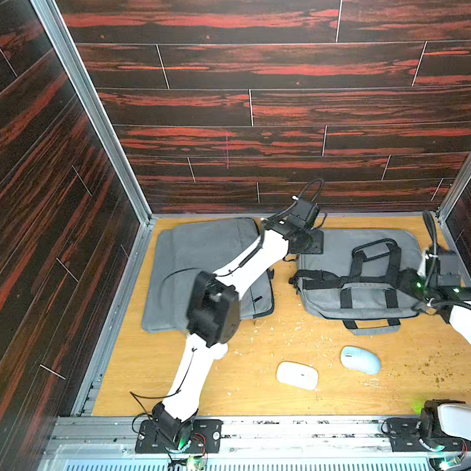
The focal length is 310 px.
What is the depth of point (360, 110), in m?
0.905
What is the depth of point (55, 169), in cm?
76.2
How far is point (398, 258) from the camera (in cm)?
100.6
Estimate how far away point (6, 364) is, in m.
0.626
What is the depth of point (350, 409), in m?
0.792
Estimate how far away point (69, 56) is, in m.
0.785
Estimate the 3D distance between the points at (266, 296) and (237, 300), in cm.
38.7
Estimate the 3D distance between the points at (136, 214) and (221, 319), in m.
0.832
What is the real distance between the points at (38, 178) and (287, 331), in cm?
73.7
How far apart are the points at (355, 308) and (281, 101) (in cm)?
63.8
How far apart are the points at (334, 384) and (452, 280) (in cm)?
41.2
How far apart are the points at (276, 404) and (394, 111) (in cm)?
88.9
